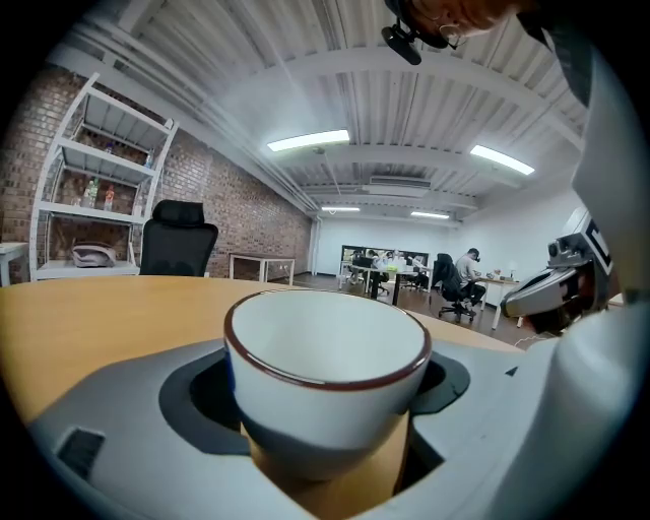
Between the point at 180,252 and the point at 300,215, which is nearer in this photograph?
the point at 180,252

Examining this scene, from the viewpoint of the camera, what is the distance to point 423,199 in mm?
3646

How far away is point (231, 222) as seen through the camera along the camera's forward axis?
253.2cm

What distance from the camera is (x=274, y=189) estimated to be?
3587mm

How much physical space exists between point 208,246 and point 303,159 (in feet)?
8.81

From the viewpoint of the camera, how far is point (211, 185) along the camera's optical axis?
1994mm

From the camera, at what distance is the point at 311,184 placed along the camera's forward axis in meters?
4.34

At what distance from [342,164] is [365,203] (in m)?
2.03

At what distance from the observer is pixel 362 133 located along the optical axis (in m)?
2.08

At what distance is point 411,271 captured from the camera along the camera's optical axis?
6.563 ft

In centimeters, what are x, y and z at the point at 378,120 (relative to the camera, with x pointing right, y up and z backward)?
(79.3, 205.0, -173.8)

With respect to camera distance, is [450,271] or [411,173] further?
[411,173]

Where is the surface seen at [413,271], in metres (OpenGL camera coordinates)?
(1.297, -0.174, -2.050)

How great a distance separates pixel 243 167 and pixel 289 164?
921 mm

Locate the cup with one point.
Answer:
(325, 354)

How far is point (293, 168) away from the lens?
3.46 meters

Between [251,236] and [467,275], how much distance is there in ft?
13.38

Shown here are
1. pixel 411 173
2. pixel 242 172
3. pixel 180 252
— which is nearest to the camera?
pixel 180 252
